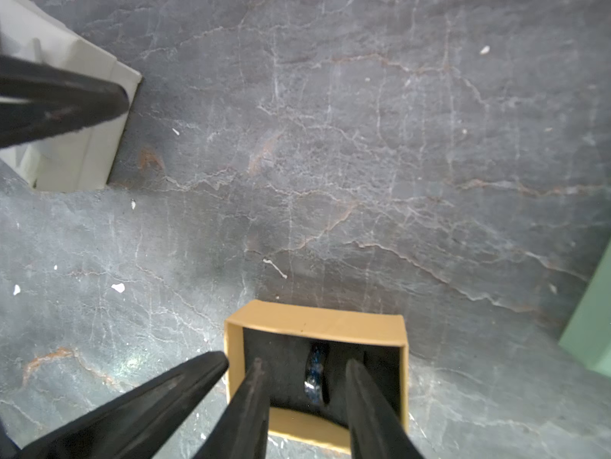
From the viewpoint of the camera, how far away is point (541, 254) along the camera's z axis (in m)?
0.097

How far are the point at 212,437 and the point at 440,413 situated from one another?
102mm

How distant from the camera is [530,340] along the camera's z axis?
100 millimetres

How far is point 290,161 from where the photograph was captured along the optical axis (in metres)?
0.126

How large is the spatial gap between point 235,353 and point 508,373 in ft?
0.383

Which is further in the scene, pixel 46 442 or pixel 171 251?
pixel 171 251

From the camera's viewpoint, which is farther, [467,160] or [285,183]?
[285,183]

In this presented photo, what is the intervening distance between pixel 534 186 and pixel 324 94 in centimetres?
9.1

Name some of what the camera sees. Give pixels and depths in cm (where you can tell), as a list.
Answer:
- dark blue-black ring [316,375]
- small tan lift-off lid box [316,322]: 11.0 cm

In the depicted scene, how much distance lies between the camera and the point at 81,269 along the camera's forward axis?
0.182 metres

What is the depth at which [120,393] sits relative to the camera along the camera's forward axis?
18.1 centimetres

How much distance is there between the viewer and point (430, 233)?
10.8 cm

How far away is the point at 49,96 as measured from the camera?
0.076 meters

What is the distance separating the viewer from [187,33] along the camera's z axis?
0.451ft

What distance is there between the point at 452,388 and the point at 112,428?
13.5 cm

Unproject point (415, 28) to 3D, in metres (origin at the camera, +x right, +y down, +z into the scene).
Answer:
(0.045, -0.076, 0.103)

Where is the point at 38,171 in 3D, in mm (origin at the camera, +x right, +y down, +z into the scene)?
(-134, -27, 130)

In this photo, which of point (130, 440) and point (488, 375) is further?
point (488, 375)
